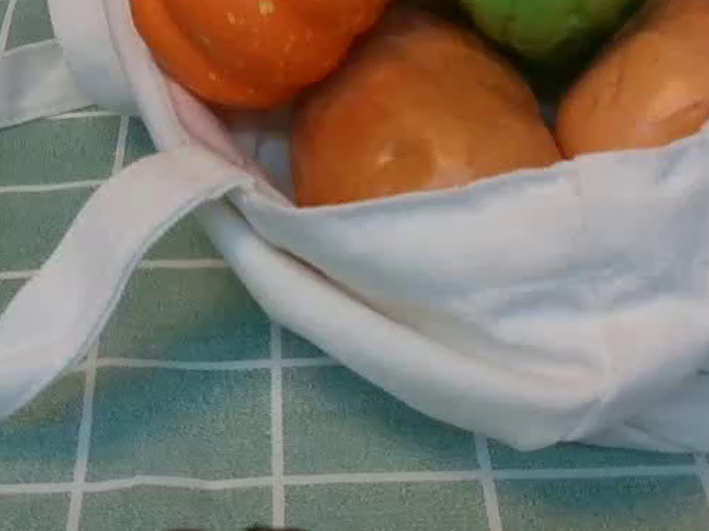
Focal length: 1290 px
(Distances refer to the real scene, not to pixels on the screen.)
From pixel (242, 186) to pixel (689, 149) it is 0.089 meters.
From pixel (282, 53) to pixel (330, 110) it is 0.021 meters.
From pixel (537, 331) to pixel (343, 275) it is 0.041 meters.
